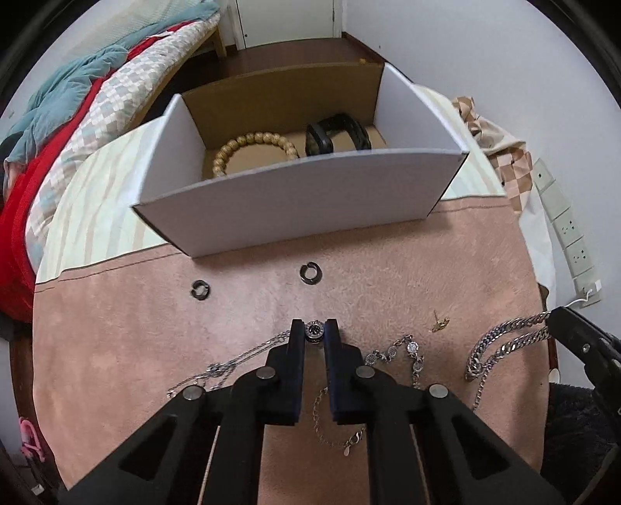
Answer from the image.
Q: Give the pixel coordinates of a gold stud.
A: (441, 324)
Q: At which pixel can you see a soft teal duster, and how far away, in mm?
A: No soft teal duster in this image
Q: i need the depth for point (126, 283)
A: 151 millimetres
